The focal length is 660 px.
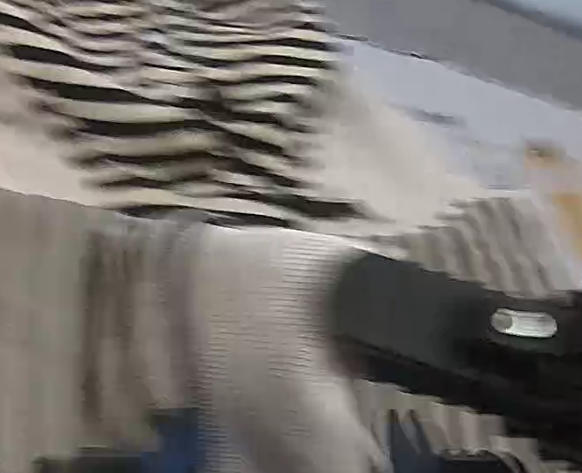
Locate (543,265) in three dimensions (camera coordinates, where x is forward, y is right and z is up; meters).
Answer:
(0.368, 0.148, -0.016)

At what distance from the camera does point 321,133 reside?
0.393 meters

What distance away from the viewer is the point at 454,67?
1.779 feet

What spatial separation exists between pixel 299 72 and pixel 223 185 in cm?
9.6

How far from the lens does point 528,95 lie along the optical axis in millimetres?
580

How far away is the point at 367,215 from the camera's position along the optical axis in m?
0.366

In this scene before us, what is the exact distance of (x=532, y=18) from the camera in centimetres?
71.6

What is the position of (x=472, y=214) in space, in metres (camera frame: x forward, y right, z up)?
(0.364, 0.102, 0.013)

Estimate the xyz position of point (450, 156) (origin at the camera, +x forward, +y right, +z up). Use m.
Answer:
(0.452, 0.112, 0.056)

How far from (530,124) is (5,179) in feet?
1.417

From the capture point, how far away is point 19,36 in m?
0.285

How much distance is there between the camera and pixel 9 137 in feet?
0.954

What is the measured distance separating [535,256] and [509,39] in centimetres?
35.7

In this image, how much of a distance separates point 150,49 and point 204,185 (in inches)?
3.98

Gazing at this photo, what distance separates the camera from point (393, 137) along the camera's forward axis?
40.1cm

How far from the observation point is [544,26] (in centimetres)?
72.6
